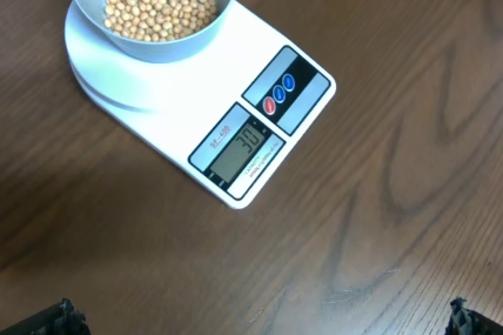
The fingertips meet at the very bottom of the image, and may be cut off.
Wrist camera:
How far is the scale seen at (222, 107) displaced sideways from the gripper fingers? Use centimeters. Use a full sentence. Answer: The arm's lateral step to align the jaws with the scale seen at (222, 107) is 3.8 cm to the left.
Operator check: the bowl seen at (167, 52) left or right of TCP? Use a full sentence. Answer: The lateral correction needed for the bowl seen at (167, 52) is to the left.
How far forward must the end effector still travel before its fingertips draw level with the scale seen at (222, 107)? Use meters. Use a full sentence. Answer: For the fingertips to be even with the scale seen at (222, 107), the arm must advance 0.251 m.
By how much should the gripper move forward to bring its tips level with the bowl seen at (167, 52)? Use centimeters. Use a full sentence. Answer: Projected onto the approach axis, the distance from the fingertips to the bowl seen at (167, 52) comes to 22.4 cm.
